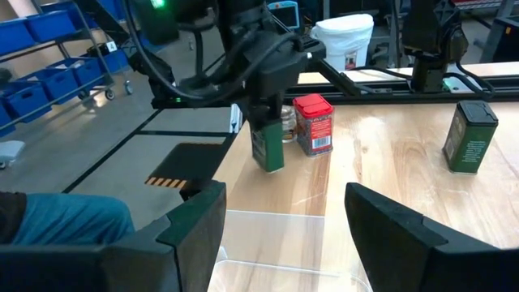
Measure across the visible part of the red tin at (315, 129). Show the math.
Physical span ≈ 9.7 cm
Edges: (311, 94), (318, 154)
Span in the image = √((318 − 311)² + (154 − 94)²) = 60 px
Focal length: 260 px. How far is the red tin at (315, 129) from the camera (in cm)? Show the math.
Depth = focal length × physical span ÷ span in the image = 260 × 9.7 ÷ 60 = 42.0 cm
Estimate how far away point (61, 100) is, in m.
2.863
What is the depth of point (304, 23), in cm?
250.0
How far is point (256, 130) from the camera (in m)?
0.362
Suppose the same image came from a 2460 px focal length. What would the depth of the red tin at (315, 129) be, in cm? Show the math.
Depth = focal length × physical span ÷ span in the image = 2460 × 9.7 ÷ 60 = 397.7 cm
